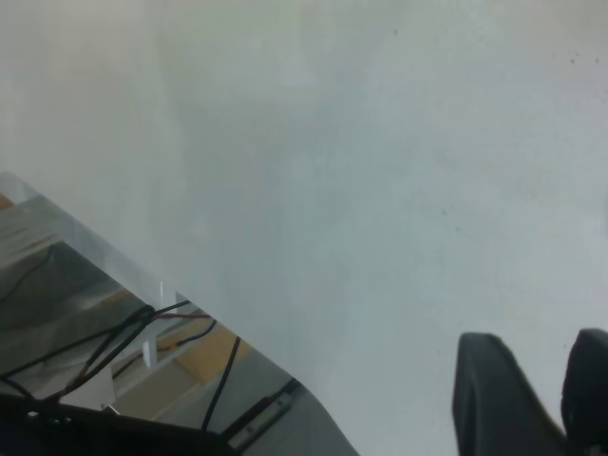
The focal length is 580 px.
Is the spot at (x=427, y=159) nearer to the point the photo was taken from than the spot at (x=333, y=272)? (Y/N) Y
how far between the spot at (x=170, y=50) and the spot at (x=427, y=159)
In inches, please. 5.8in
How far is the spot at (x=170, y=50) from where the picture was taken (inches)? 11.4in
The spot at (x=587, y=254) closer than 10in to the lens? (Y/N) Y
